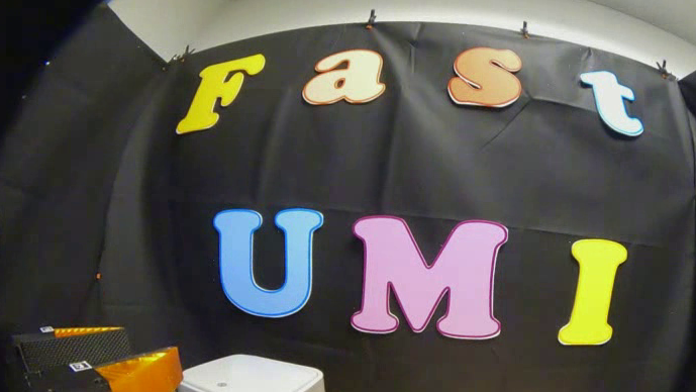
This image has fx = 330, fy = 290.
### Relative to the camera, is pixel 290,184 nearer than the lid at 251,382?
No

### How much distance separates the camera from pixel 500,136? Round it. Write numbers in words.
Seventy-two centimetres

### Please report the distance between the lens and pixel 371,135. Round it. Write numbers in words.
Eighty centimetres

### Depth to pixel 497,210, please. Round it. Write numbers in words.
Sixty-seven centimetres

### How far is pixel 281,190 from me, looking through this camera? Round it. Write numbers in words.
Eighty-three centimetres

